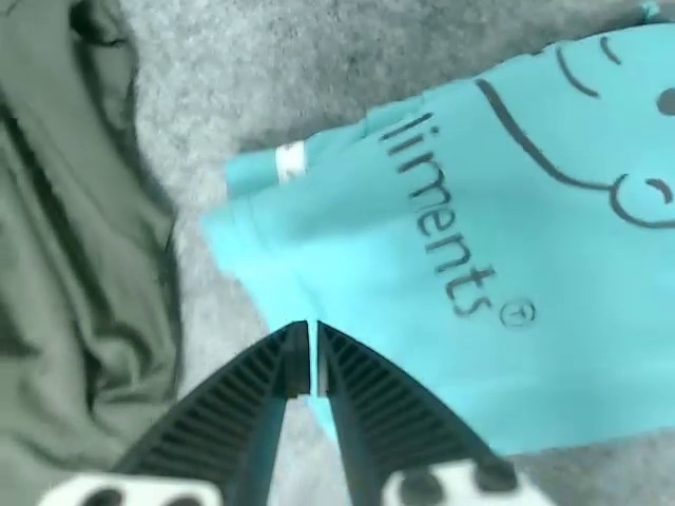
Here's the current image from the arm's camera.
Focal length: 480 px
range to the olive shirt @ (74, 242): 6.9in.
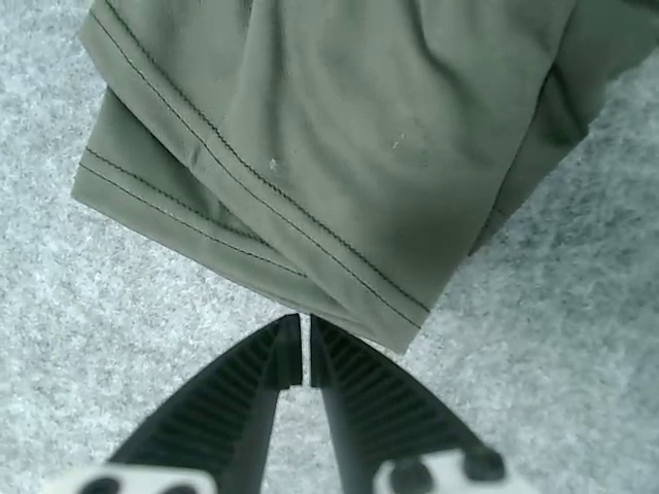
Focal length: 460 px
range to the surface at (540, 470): 6.8in.
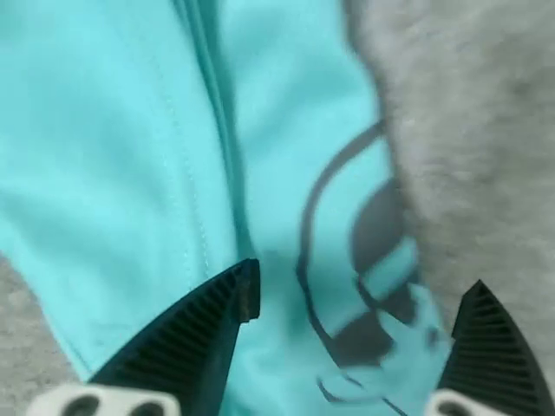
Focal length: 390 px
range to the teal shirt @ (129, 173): 4.9in.
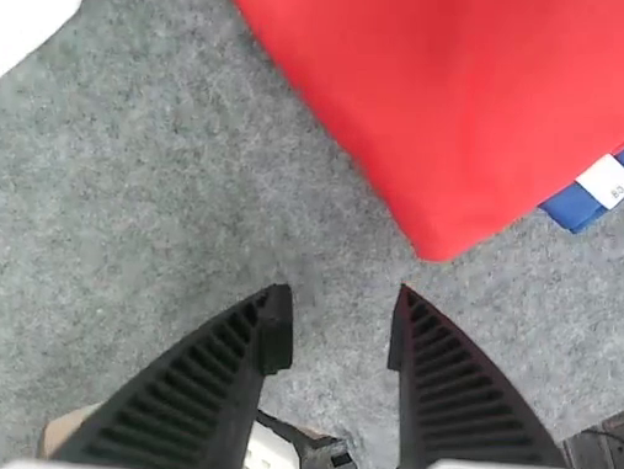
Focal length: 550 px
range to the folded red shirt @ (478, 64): 7.4in.
